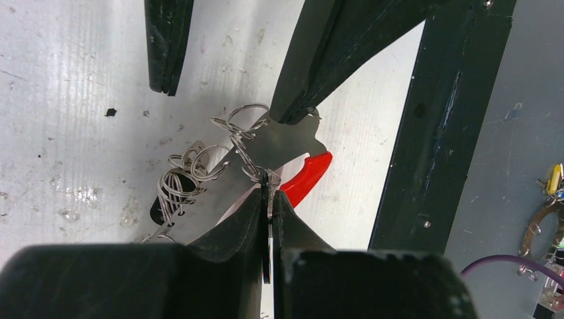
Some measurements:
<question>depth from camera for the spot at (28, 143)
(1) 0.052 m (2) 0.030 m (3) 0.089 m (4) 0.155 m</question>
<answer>(4) 0.155 m</answer>
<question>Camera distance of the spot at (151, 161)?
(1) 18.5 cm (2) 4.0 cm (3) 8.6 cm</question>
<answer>(1) 18.5 cm</answer>
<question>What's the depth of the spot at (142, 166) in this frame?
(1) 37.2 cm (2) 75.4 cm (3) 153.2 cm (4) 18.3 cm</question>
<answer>(4) 18.3 cm</answer>
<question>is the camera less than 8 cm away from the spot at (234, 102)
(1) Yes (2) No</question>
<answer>(2) No</answer>
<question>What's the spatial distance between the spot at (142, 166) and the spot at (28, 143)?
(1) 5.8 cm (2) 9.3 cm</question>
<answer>(1) 5.8 cm</answer>
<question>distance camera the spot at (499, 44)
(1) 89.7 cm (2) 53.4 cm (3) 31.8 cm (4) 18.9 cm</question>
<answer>(3) 31.8 cm</answer>
